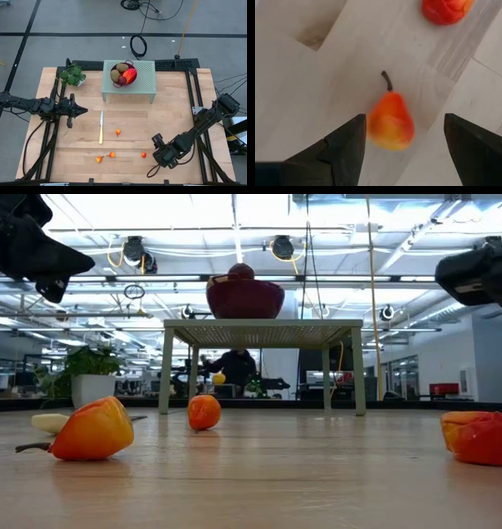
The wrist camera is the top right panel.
In the gripper's forward direction, the gap from the tips to the stem seen at 388,83 measures three centimetres.
Lining the jaws up with the stem seen at 388,83 requires a translation of one centimetre to the left and one centimetre up.
